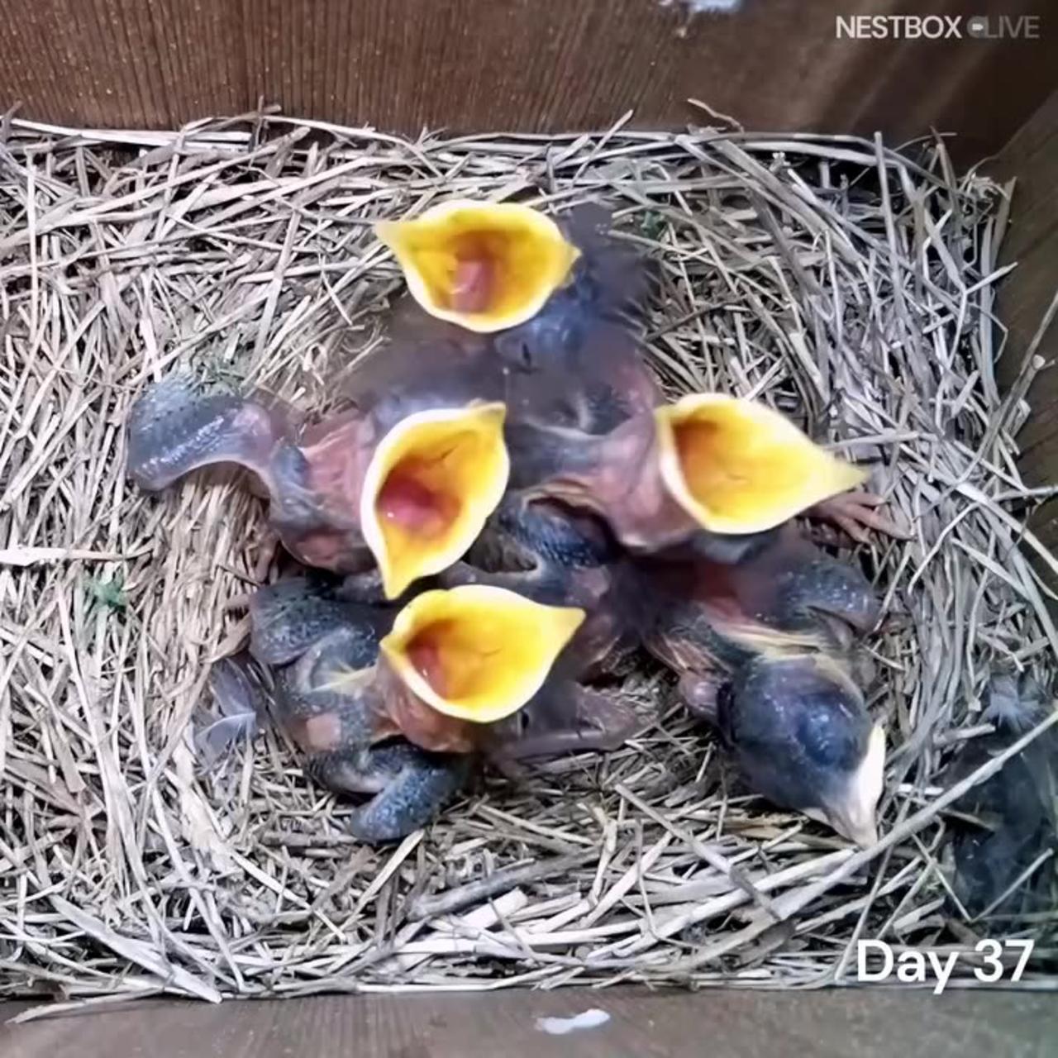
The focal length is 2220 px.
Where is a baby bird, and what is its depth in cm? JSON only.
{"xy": [691, 476], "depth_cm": 22.6}
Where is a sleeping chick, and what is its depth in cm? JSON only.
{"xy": [778, 672], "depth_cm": 24.0}
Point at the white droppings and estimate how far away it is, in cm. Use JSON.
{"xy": [574, 1022], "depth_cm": 22.4}
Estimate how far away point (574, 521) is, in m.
0.243
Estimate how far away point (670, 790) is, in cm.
25.7
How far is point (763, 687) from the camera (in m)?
0.239
